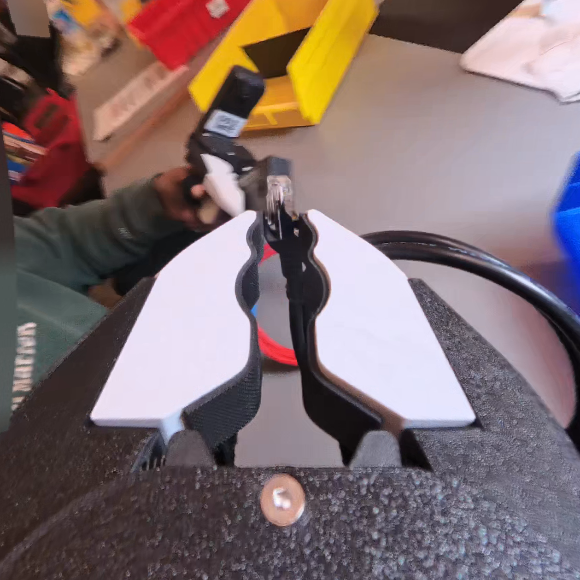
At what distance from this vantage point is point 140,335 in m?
0.08

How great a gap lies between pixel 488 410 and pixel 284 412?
0.30 meters

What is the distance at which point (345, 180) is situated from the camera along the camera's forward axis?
447 millimetres

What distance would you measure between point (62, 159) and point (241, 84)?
2.963 feet

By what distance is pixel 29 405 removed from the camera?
68 millimetres

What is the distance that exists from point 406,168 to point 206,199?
22.7 cm

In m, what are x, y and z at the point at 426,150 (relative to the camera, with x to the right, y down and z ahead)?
(0.155, -0.162, 0.408)

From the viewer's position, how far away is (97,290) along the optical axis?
0.56m

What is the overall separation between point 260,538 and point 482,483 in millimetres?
33

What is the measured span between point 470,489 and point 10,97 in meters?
4.12

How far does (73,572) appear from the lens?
4.8 centimetres

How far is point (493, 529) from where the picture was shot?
52mm

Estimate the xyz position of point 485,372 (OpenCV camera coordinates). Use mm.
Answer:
(37, 15, 75)

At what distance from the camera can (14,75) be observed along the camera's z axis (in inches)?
159.49

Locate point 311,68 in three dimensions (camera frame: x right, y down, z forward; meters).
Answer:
(0.029, -0.307, 0.473)

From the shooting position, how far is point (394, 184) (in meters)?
0.41

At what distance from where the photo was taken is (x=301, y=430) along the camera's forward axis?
13.50 inches

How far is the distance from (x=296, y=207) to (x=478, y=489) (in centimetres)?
43.1
